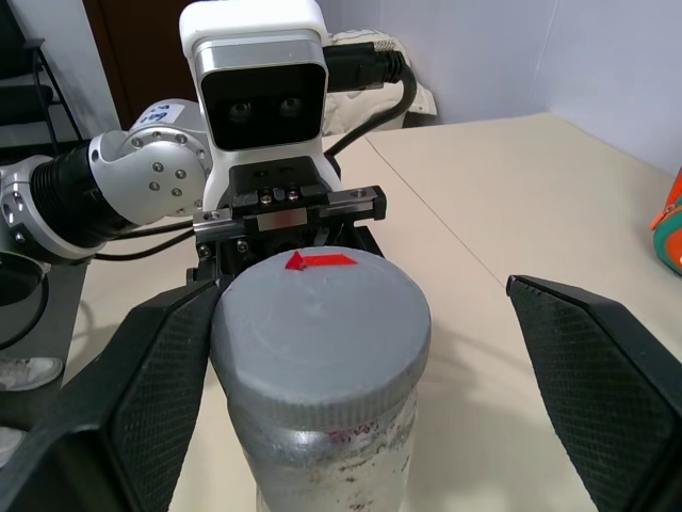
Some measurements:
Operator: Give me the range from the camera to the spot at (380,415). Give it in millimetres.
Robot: Around 79 mm.
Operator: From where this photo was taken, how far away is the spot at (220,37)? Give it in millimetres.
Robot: Around 125 mm.
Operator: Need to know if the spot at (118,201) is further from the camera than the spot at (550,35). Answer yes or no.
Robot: No.
